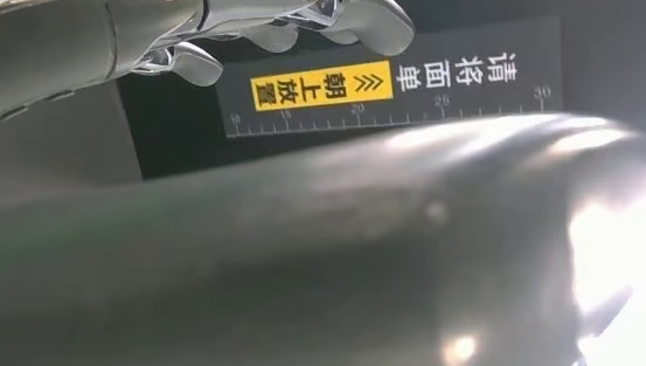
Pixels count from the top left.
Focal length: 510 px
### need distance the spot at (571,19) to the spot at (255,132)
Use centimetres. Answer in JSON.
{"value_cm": 17.9}

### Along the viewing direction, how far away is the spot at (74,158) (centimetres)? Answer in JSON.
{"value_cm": 31.5}

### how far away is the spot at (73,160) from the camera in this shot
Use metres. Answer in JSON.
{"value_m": 0.313}

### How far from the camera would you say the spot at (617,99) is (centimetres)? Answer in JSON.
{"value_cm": 22.8}

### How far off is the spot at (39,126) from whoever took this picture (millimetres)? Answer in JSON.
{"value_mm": 293}

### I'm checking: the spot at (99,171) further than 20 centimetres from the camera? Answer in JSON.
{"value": true}

